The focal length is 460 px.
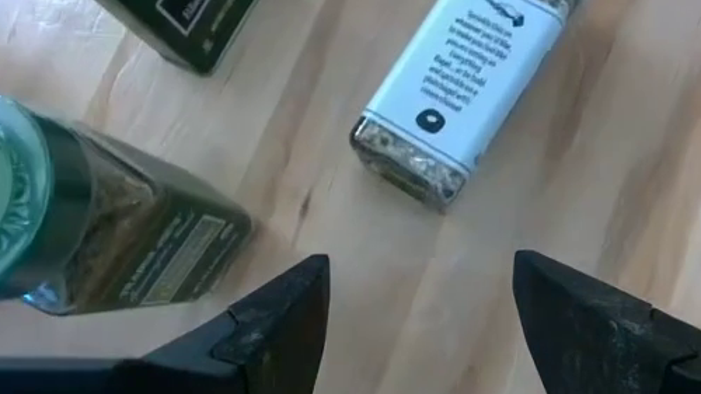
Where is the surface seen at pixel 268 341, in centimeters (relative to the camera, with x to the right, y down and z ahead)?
(-1.2, 2.1, 6.8)

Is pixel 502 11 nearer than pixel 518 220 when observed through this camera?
Yes

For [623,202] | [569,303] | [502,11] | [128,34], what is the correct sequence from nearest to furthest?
[569,303] → [502,11] → [623,202] → [128,34]

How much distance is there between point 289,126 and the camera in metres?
0.20

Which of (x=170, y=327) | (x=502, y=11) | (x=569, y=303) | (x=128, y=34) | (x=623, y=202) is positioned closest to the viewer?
(x=569, y=303)

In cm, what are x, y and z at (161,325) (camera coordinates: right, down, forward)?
(-8.0, 5.5, 19.7)

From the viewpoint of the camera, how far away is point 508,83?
0.14 metres

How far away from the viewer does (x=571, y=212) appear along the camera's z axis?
0.18 m

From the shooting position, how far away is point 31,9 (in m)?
0.23

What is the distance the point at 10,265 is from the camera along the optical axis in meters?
0.09

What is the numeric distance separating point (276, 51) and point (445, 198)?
0.11 meters

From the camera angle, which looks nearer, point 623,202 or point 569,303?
point 569,303

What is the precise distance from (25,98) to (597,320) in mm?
259

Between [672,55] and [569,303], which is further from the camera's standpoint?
[672,55]

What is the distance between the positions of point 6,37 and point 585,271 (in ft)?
0.96

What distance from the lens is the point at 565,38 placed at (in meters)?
0.19

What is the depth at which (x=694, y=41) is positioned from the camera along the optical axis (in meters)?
0.18

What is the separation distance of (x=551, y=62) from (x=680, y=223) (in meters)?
0.08

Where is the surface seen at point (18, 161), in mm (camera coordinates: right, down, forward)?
(-67, -7, 95)

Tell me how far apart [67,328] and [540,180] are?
0.696 ft

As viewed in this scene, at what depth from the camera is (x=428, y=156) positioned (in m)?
0.14

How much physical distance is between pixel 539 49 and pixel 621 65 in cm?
6.5

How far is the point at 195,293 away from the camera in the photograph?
7.11 inches
